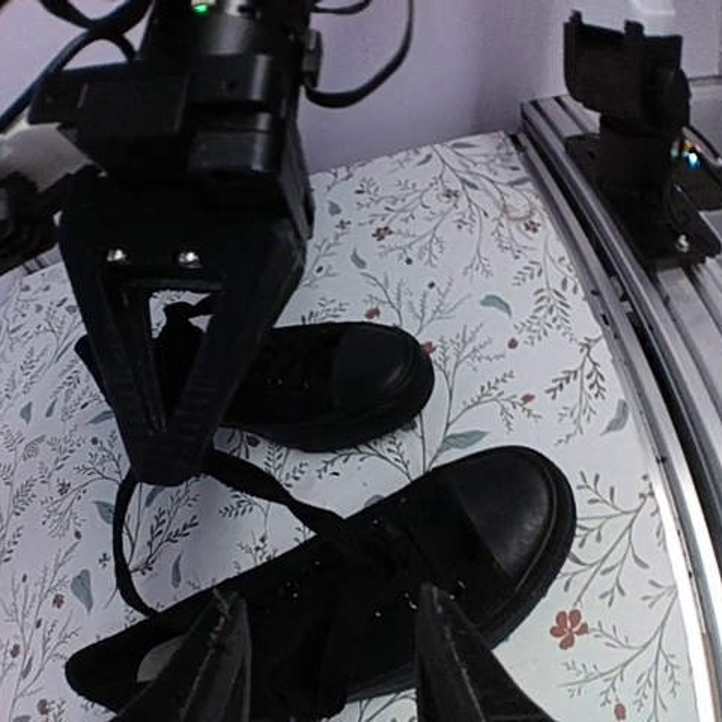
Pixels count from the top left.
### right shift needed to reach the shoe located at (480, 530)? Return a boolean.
True

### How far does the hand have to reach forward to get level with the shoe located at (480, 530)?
8.9 centimetres.

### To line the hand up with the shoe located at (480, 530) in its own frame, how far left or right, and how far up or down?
Right 6.3 centimetres and down 6.8 centimetres.

